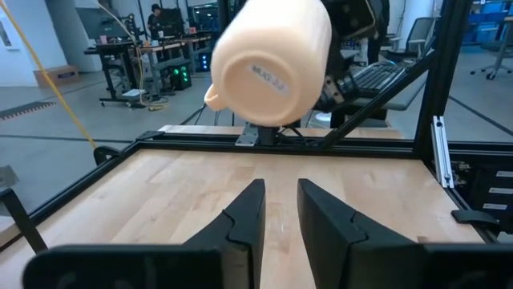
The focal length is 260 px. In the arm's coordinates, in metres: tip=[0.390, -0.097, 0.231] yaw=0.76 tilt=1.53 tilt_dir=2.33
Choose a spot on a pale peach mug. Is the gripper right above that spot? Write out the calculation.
Pale peach mug: at (269, 55)
Going straight down, the gripper lands: below the picture
Offset right in the picture ≈ -0.003 m
Offset up in the picture ≈ 0.076 m
Picture right, in the arm's axes = (cos(yaw), sin(yaw)) = (cos(0.76), sin(0.76)) = (0.725, 0.689)
Picture up, in the arm's axes = (-sin(yaw), cos(yaw)) = (-0.689, 0.725)
Move = offset right × picture right + offset up × picture up = -0.003 × (0.725, 0.689) + 0.076 × (-0.689, 0.725) = (-0.055, 0.053) m
New position = tip + move = (0.390, -0.097) + (-0.055, 0.053) = (0.335, -0.044) m
Length of the move = √((-0.055)² + 0.053²) = 0.076 m
Lined up (within 0.02 m)? 0.076 ≥ 0.02, so no
